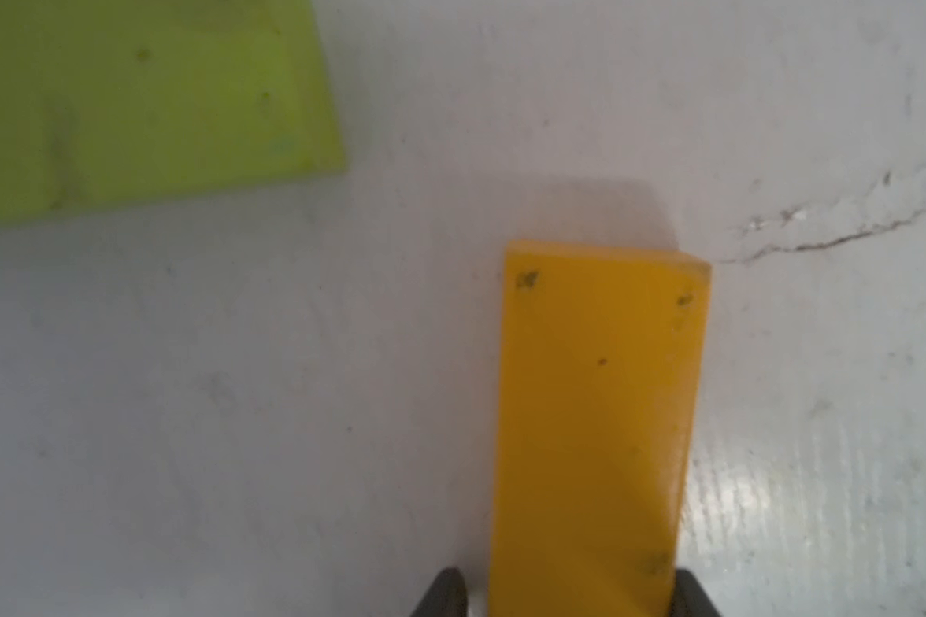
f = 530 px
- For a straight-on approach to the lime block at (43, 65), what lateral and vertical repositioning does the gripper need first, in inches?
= left 2.2, up 3.2
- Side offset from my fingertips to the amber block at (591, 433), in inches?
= right 0.3
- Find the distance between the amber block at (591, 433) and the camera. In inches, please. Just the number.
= 2.9
